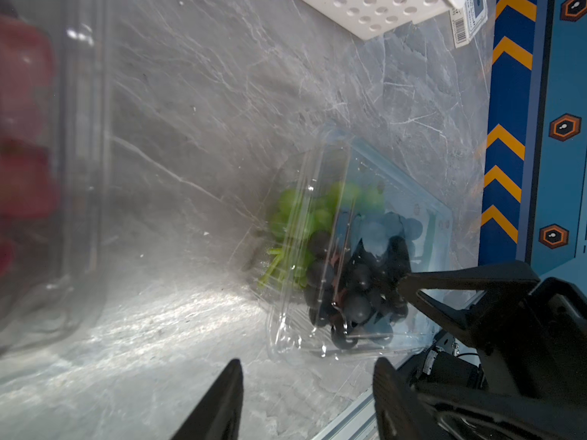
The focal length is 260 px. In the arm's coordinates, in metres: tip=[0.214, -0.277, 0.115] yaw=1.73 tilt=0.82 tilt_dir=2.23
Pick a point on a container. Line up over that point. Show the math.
Container: pixel (319, 258)
Where the gripper would land: (207, 298)
Error right in the picture ≈ 0.056 m
Error up in the picture ≈ 0.023 m
Picture right, in the arm's axes = (cos(yaw), sin(yaw)) = (cos(1.73), sin(1.73)) = (-0.159, 0.987)
Picture up, in the arm's axes = (-sin(yaw), cos(yaw)) = (-0.987, -0.159)
Move = error right · picture right + error up · picture up = 0.056 · (-0.159, 0.987) + 0.023 · (-0.987, -0.159) = (-0.032, 0.052) m
New position = tip + move = (0.214, -0.277) + (-0.032, 0.052) = (0.182, -0.225) m
Length of the move = √((-0.032)² + 0.052²) = 0.061 m
Lined up to begin with (within 0.02 m)? 0.061 ≥ 0.02, so no
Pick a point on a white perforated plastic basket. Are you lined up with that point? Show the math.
White perforated plastic basket: pixel (368, 18)
Where the gripper would land: (207, 298)
Error right in the picture ≈ 0.125 m
Error up in the picture ≈ 0.194 m
Picture right, in the arm's axes = (cos(yaw), sin(yaw)) = (cos(1.73), sin(1.73)) = (-0.159, 0.987)
Picture up, in the arm's axes = (-sin(yaw), cos(yaw)) = (-0.987, -0.159)
Move = error right · picture right + error up · picture up = 0.125 · (-0.159, 0.987) + 0.194 · (-0.987, -0.159) = (-0.211, 0.093) m
New position = tip + move = (0.214, -0.277) + (-0.211, 0.093) = (0.003, -0.184) m
Length of the move = √((-0.211)² + 0.093²) = 0.231 m
Lined up (within 0.02 m)? 0.231 ≥ 0.02, so no
